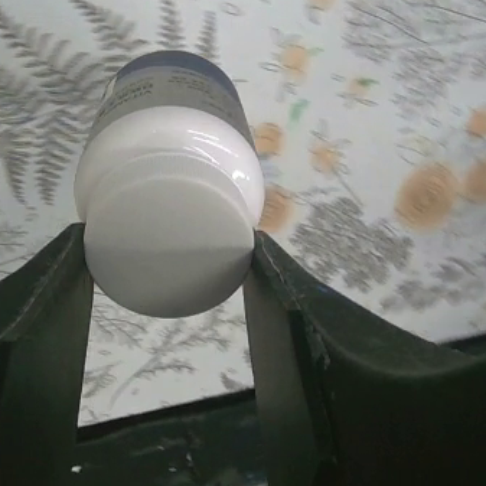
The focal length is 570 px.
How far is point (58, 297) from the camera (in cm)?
10.2
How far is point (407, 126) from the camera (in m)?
0.313
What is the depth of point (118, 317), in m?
0.297
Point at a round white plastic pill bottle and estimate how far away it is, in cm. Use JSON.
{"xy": [165, 183], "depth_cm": 12.3}
